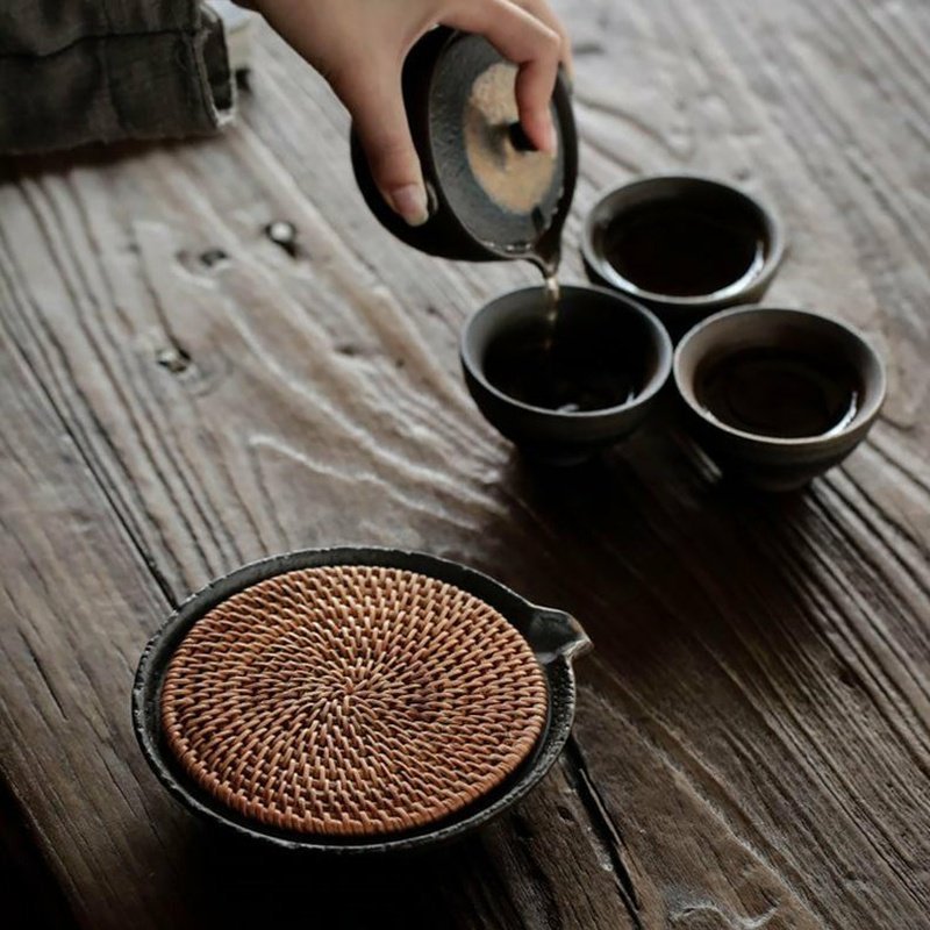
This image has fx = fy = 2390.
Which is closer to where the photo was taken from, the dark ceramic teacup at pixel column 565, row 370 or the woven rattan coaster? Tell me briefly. The woven rattan coaster, it seems.
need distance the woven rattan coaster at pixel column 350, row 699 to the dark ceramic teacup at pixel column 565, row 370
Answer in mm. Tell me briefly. Around 209 mm.
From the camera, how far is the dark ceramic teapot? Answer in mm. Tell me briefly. About 862 mm from the camera.
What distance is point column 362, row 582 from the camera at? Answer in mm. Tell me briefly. 791 mm from the camera.
